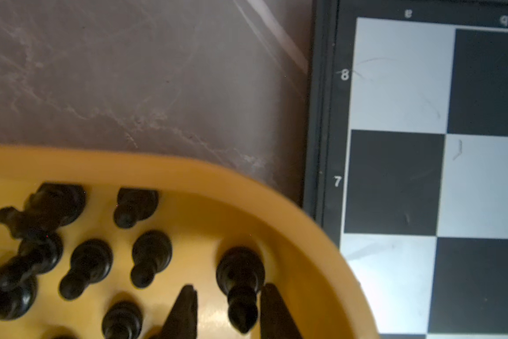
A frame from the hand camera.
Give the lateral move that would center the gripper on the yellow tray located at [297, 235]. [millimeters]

right: 14 mm

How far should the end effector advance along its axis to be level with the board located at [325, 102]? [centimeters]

3.5 cm

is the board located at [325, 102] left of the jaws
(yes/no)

no

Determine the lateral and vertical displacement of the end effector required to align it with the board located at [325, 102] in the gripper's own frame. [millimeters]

right: 34 mm, up: 50 mm

